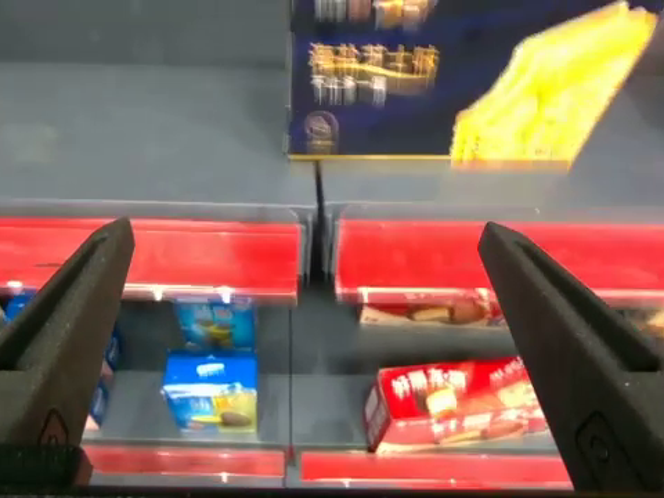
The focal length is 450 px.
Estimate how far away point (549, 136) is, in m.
0.235
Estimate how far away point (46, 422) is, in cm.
7.5
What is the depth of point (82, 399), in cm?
9.0
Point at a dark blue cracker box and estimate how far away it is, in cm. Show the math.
Position in the image: (210, 381)
Endpoints: (162, 392), (256, 392)
Size in the image = 256 - 162 = 94 px
Physical size ≈ 9.7 cm
Distance = focal length × physical size / size in the image = 450 × 9.7 / 94 = 46.4 cm
